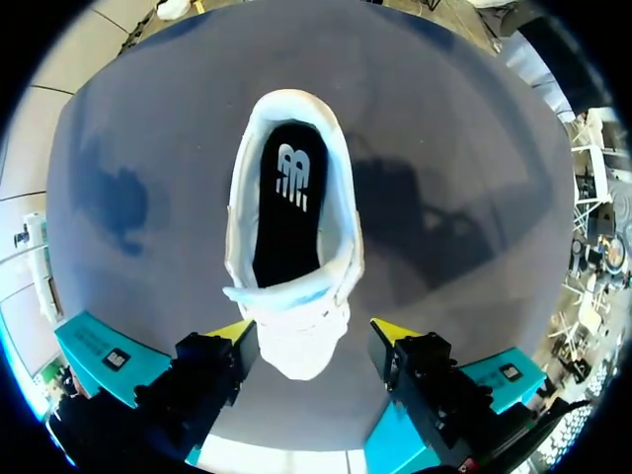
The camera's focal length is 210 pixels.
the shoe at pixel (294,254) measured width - 0.090m
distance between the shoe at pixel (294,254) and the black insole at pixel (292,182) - 0.066m
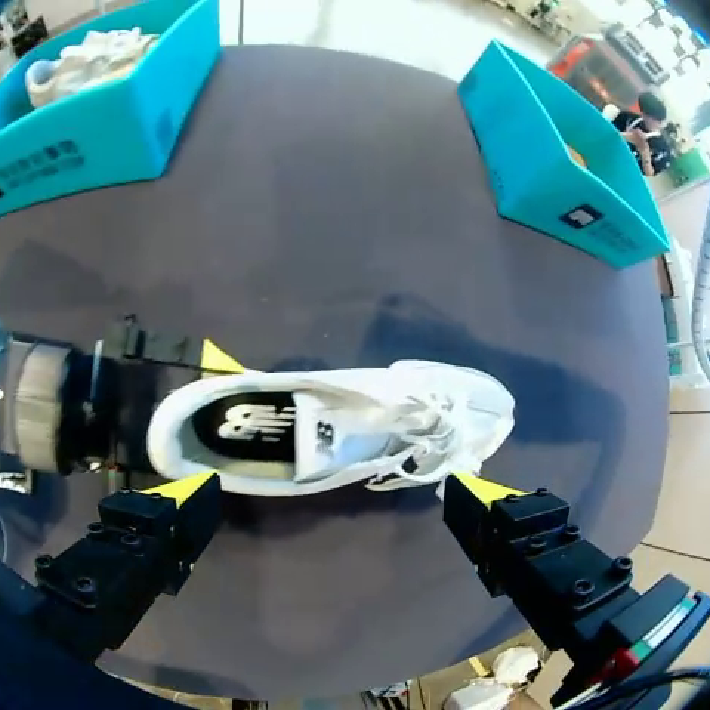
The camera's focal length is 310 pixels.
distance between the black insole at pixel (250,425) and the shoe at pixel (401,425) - 0.106m
